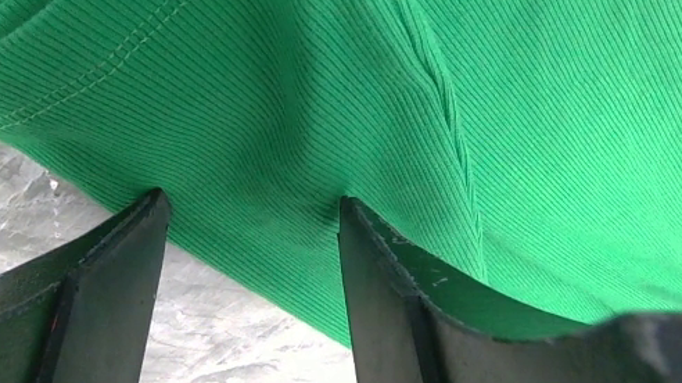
Query: To grab the green fabric at 437,13, do I steer left or right?
Result: right
Query: how far in front of the tool tip is the green fabric at 437,13, along the approach
Measure in mm.
Result: 36 mm
